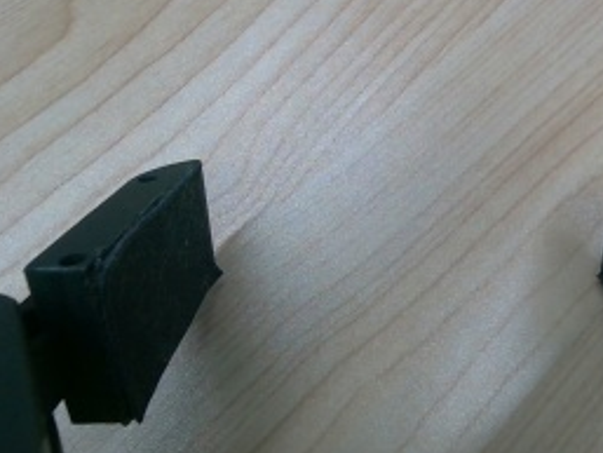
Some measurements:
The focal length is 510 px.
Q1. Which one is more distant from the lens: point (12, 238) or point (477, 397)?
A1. point (12, 238)

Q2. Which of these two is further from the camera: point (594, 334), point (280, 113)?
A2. point (280, 113)

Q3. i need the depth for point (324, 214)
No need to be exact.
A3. 11 cm

